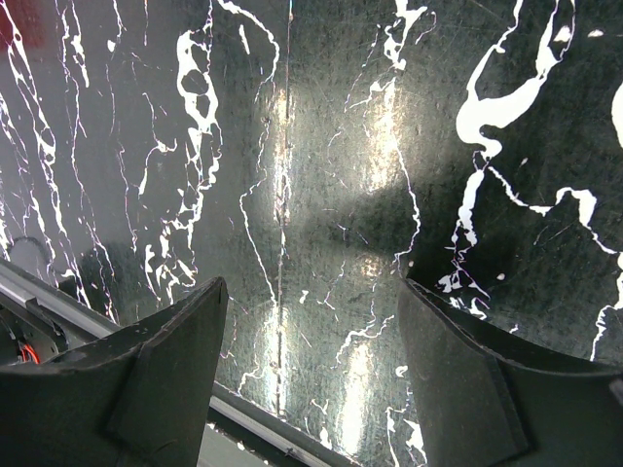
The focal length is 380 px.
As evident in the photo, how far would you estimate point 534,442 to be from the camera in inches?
2.39

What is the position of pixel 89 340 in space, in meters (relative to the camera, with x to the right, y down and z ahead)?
(-0.200, 0.091, 0.334)

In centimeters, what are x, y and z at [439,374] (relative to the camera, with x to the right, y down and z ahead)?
(3.2, 3.6, 9.9)

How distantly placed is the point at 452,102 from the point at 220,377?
0.682 ft

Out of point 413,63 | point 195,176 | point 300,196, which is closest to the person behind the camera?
point 413,63

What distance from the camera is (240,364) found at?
0.742 ft

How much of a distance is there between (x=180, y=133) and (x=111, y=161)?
0.069 metres

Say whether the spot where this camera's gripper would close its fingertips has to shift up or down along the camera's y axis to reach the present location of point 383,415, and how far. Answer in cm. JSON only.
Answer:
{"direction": "down", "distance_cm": 6.5}

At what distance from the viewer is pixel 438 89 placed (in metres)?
0.122

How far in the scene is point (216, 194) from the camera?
0.625 ft

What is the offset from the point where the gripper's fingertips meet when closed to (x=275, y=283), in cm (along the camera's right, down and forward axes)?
(-1.8, 0.3, 4.0)

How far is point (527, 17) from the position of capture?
10.4cm

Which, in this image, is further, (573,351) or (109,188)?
(109,188)

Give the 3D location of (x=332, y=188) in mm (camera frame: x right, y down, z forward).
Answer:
(7, -20, 155)

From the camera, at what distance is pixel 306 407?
0.208m

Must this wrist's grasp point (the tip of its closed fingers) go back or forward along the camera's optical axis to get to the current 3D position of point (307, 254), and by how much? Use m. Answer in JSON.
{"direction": "forward", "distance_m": 0.023}

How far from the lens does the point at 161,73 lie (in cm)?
18.4

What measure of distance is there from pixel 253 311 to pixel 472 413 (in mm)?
142

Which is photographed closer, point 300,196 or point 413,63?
point 413,63

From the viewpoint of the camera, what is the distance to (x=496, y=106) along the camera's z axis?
0.377 ft

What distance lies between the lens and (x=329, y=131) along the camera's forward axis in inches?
5.80

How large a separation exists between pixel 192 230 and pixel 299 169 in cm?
8.2

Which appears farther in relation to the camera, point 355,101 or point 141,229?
point 141,229

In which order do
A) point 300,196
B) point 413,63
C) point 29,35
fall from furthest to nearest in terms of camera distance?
point 29,35 → point 300,196 → point 413,63

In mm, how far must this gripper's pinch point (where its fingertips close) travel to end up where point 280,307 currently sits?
49

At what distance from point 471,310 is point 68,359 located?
125mm
